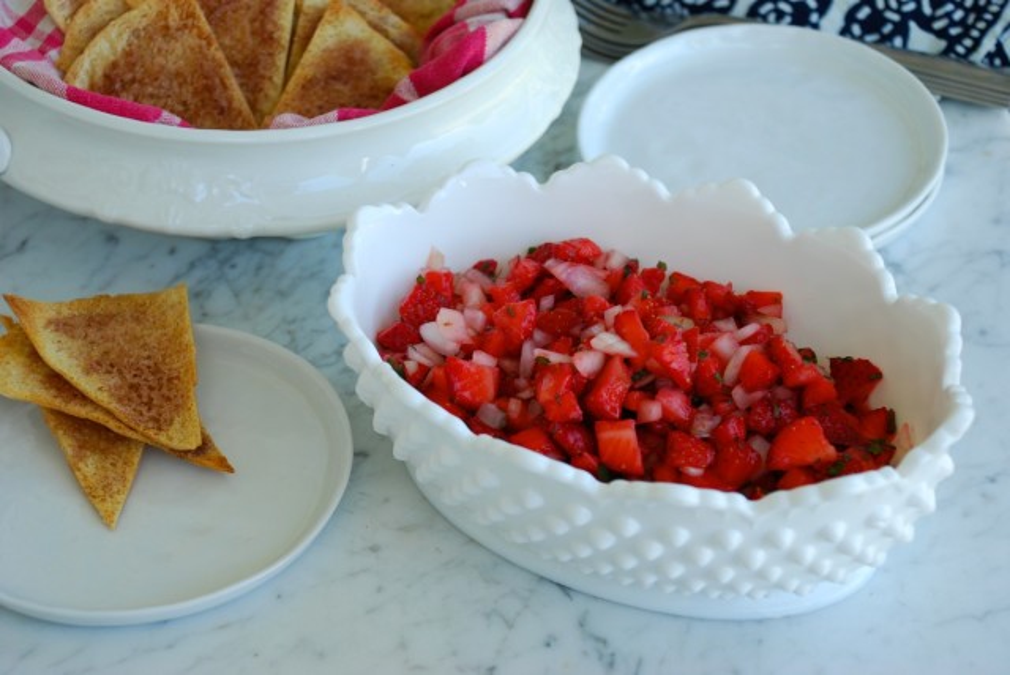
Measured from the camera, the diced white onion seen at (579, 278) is 64.3 centimetres away.
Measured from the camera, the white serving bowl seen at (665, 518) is 54.8 centimetres away.
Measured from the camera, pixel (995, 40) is 82.8 centimetres away.
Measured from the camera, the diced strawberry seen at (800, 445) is 57.3 centimetres away.
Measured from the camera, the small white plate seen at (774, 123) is 80.6 centimetres away.
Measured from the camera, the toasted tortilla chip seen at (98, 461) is 64.1 centimetres away.
